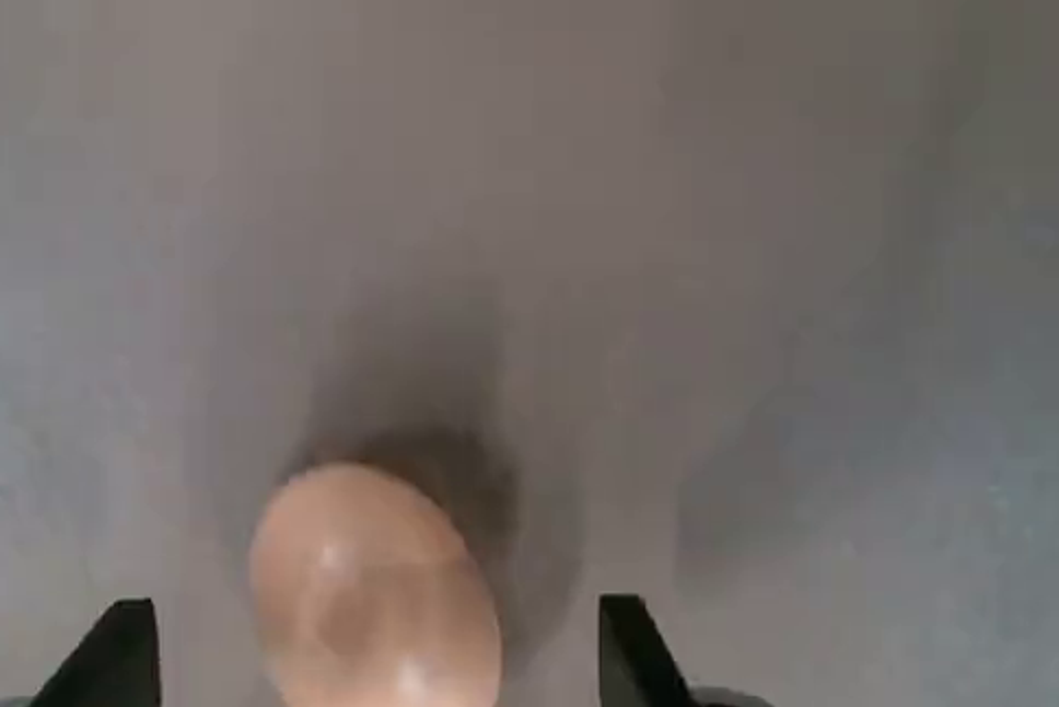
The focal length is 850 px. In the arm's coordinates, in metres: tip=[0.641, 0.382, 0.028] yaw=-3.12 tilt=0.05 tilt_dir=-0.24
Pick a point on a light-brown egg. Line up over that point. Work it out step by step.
Light-brown egg: pixel (377, 616)
Going straight down, the gripper lands at: (385, 611)
Error right in the image ≈ -0.001 m
Error up in the image ≈ 0.002 m
Image right, in the arm's axes = (cos(yaw), sin(yaw)) = (cos(-3.12), sin(-3.12)) = (-1.000, -0.022)
Image up, in the arm's axes = (-sin(yaw), cos(yaw)) = (0.022, -1.000)
Move = error right * image right + error up * image up = -0.001 * (-1.000, -0.022) + 0.002 * (0.022, -1.000) = (0.001, -0.002) m
Goal = tip + move = (0.641, 0.382) + (0.001, -0.002) = (0.642, 0.380) m
Length of the move = sqrt(0.001^2 + (-0.002)^2) = 0.002 m
Lined up to begin with (within 0.02 m)? 0.002 < 0.02, so yes
